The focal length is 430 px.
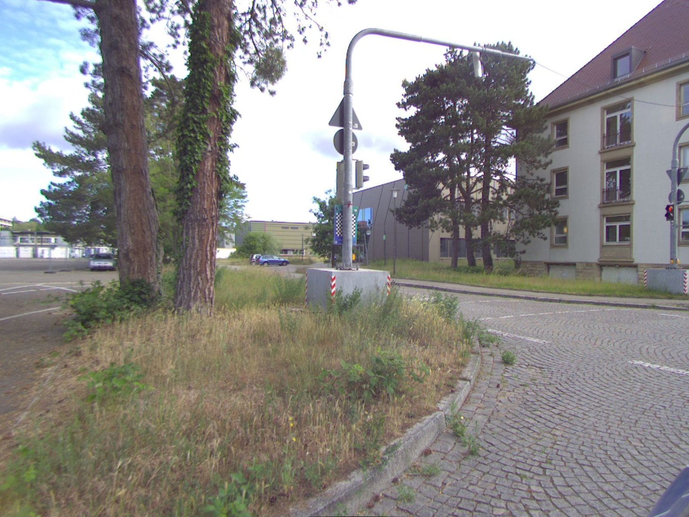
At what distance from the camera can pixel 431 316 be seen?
7.23m

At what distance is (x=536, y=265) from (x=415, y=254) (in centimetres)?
1632

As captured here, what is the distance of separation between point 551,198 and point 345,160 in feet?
88.8

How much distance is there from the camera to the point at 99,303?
6.84 metres

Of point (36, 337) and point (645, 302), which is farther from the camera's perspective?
point (645, 302)

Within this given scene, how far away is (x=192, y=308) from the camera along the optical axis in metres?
7.23

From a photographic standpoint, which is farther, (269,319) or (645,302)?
(645,302)

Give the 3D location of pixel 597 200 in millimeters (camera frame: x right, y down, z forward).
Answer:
(17031, -3733, 28283)

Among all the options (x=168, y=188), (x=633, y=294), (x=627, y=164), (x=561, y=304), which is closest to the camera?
(x=168, y=188)

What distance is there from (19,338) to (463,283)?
17.8 meters

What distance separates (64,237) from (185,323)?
44383 millimetres

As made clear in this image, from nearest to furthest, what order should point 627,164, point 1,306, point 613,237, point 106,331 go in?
1. point 106,331
2. point 1,306
3. point 627,164
4. point 613,237

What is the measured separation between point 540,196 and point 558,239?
6.45 metres

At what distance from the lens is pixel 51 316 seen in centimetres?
852

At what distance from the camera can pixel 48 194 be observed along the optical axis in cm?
3613

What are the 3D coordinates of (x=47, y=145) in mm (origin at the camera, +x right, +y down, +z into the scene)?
(-26707, -9772, 39159)

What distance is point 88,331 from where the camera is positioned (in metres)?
6.79

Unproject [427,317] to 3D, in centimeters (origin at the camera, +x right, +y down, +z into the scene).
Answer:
(146, 99, 743)

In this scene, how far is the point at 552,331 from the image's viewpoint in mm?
8299

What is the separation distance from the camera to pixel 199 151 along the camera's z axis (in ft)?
23.9

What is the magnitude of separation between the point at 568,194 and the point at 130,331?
31.1 m

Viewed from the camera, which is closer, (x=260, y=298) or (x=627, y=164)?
(x=260, y=298)

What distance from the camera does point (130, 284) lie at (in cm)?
796
